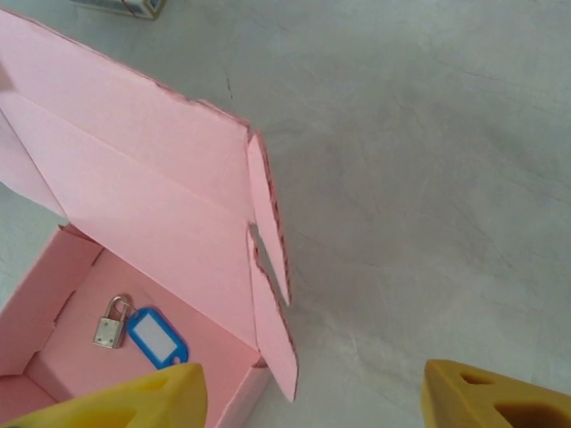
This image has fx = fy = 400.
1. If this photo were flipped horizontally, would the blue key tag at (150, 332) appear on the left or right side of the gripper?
right
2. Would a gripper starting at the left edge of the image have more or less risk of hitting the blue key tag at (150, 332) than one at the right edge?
more
